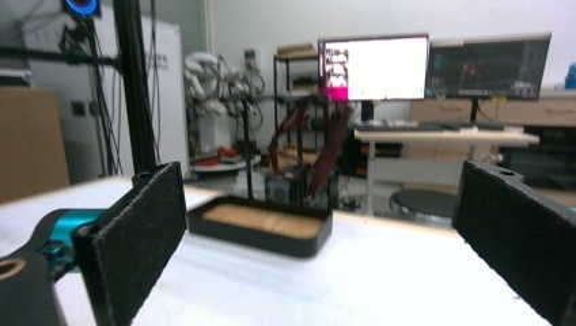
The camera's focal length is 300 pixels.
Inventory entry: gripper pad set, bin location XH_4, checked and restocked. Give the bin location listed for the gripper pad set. XH_4
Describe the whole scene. A gripper with two dark jaws is open over a white table in a cluttered workshop or lab. A shallow black-rimmed container with a brown inside sits on the table. Behind it are shelves, hanging cables, and a desk with two monitors, one bright and one dark.
What's the distance from my viewpoint to the spot at pixel (268, 303)? It's about 0.9 ft away.
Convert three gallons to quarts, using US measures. 12 quarts
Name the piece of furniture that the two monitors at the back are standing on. A desk
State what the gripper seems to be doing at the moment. The gripper is open and empty above a white tabletop, with no clear task under way yet.
